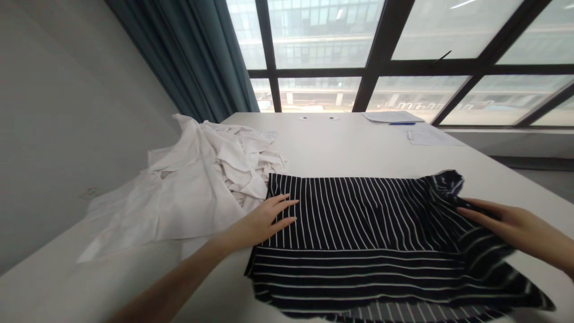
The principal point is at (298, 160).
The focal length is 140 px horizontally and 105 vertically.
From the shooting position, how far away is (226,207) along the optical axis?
1.060ft

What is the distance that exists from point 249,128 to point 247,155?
221mm

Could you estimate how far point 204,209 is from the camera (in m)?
0.33

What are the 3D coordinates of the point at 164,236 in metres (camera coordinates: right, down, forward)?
(-0.286, 0.214, 0.299)

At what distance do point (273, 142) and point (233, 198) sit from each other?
374 mm

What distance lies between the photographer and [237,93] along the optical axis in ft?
3.66

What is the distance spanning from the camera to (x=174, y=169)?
0.42 meters

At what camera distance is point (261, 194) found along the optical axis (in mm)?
363

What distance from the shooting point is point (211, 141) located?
453 millimetres

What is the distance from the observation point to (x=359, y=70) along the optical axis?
1.13 metres

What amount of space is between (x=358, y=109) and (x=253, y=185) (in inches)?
55.04

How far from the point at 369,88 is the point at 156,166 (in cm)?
154.1

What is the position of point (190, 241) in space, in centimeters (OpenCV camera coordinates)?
(-22.1, 21.9, 28.7)

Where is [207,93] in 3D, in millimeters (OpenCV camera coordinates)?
(-724, -718, 1111)

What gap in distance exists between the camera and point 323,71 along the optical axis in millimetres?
1165

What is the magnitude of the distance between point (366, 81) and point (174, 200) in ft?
5.12

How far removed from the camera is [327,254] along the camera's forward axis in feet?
0.86
